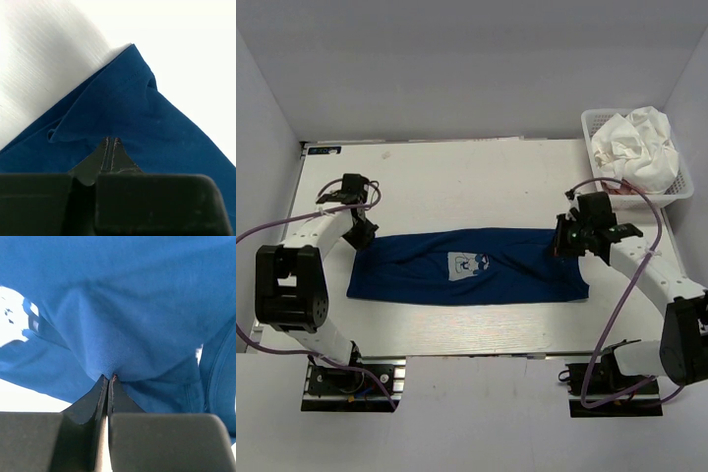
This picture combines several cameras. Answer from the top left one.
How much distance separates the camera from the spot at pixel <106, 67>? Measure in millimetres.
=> 163 millimetres.
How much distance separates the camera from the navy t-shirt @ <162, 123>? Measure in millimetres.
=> 186 millimetres.
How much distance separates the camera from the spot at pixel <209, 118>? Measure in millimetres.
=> 195 millimetres.
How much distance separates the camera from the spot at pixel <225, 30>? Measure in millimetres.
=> 157 millimetres.
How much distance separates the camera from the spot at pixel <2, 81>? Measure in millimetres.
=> 166 millimetres.
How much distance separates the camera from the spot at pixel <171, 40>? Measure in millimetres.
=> 158 millimetres.
